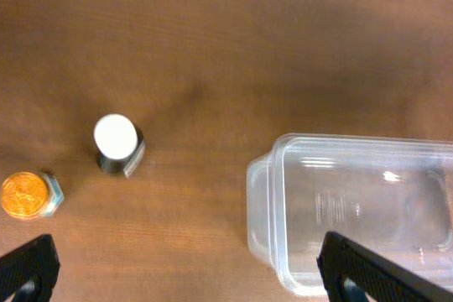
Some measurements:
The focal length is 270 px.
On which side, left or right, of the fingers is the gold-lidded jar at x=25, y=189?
left
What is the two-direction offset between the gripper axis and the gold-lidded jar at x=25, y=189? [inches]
left 5.7in and down 2.5in
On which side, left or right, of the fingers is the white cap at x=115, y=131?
left
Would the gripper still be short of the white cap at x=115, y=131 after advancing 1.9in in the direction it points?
yes
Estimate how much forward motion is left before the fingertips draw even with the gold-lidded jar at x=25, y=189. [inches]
5.1in
